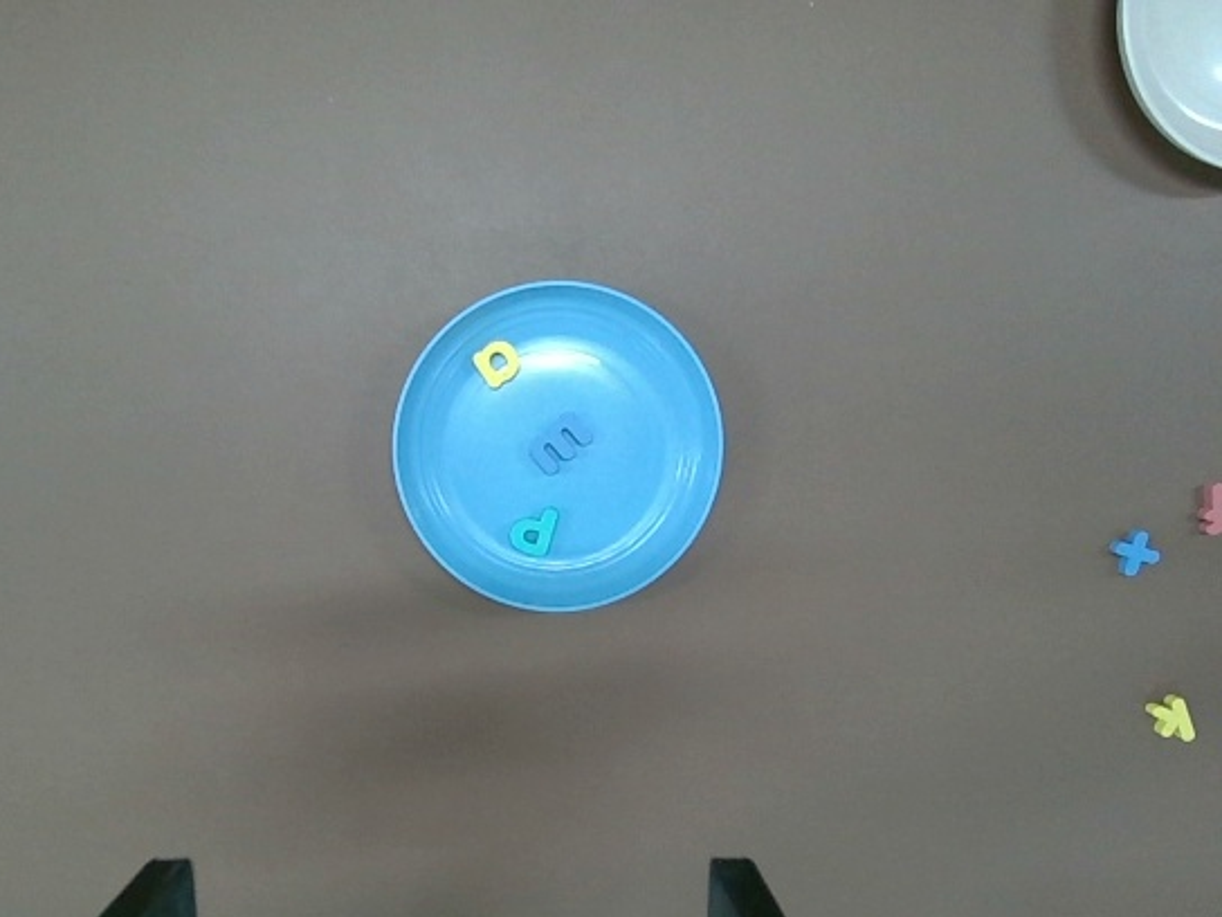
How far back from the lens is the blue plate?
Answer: around 0.534 metres
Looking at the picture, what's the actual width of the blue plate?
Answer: around 0.196 metres
